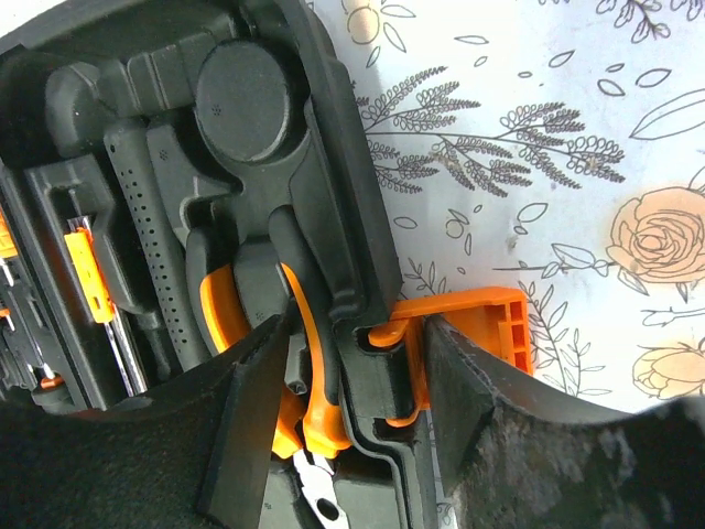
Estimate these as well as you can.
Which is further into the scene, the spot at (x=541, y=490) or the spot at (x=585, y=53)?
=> the spot at (x=585, y=53)
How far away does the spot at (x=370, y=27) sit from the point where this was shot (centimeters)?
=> 12.7 cm
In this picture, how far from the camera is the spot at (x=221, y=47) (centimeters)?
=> 12.3 cm
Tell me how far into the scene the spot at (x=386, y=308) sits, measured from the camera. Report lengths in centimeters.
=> 12.7 cm
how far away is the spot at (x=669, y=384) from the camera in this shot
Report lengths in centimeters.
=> 12.2 cm
